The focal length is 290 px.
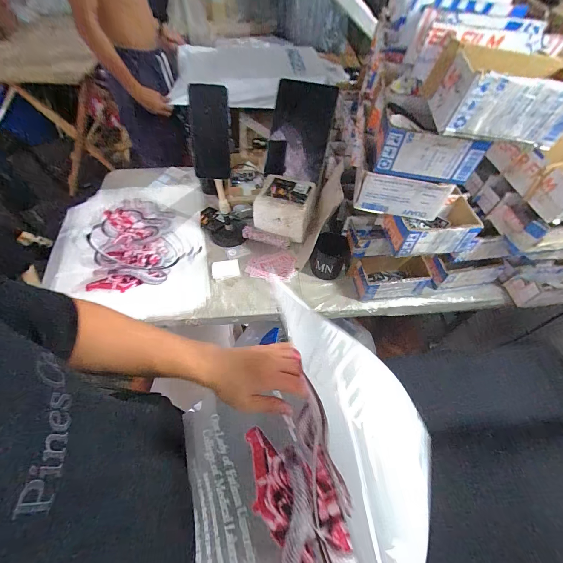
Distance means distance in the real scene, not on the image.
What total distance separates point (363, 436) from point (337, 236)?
1.729 feet

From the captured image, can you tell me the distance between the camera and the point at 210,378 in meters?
0.37

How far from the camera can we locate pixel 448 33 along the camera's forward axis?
1.354 feet

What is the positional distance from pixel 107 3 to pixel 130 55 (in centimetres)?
18.6

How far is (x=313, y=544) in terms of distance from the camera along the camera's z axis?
13.67 inches

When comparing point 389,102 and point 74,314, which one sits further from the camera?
point 389,102

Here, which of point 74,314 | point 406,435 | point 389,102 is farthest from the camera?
point 389,102

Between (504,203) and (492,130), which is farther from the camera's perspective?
(504,203)

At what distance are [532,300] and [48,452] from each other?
90.0cm

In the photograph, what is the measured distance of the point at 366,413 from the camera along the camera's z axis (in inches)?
10.53

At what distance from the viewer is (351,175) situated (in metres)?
0.71

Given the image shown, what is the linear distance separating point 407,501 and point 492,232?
0.61m

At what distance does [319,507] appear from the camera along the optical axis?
1.215 ft

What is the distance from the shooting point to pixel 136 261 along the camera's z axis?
0.79 meters

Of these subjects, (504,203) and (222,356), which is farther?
(504,203)

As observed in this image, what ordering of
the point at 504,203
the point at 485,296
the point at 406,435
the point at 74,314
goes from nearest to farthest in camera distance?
1. the point at 406,435
2. the point at 74,314
3. the point at 504,203
4. the point at 485,296

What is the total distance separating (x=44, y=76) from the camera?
151.7 centimetres

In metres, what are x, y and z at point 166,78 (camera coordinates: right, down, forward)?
(-0.577, -1.020, 1.444)

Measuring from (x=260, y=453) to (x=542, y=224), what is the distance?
0.65 metres

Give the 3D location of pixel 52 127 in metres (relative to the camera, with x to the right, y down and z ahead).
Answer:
(-1.639, -1.100, 2.053)

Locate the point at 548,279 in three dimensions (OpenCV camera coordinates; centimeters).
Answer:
(66.1, -0.6, 71.2)

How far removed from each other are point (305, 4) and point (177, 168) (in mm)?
1176

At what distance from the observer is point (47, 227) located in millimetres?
1011
